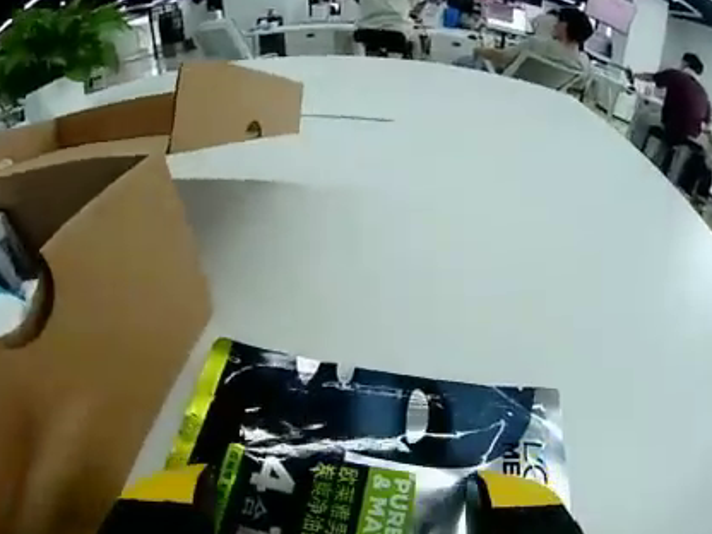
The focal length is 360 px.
Depth of the white table at column 557, row 240 from the viewer?
[a] 146 millimeters
[b] 237 millimeters
[c] 90 millimeters
Answer: [b] 237 millimeters
Depth of point column 350, row 79 from the viewer?
[a] 612 millimeters
[b] 300 millimeters
[c] 210 millimeters
[d] 428 millimeters
Answer: [a] 612 millimeters
Depth of point column 281, row 69 from the viewer?
[a] 730 millimeters
[b] 122 millimeters
[c] 221 millimeters
[d] 402 millimeters
Answer: [a] 730 millimeters
Depth of the dark foil pouch at column 350, row 522 from the viewer?
[a] 289 millimeters
[b] 101 millimeters
[c] 204 millimeters
[d] 144 millimeters
Answer: [b] 101 millimeters
Depth of the cardboard shoe box at column 77, row 356 from the viewer?
[a] 81 millimeters
[b] 47 millimeters
[c] 27 millimeters
Answer: [a] 81 millimeters
Depth of point column 76, row 447 from the viewer?
[a] 77 millimeters
[b] 47 millimeters
Answer: [a] 77 millimeters
Please determine how far apart the cardboard shoe box at column 77, row 356 and the dark foil pouch at column 350, row 522 are.
[a] 61 millimeters
[b] 105 millimeters
Answer: [b] 105 millimeters
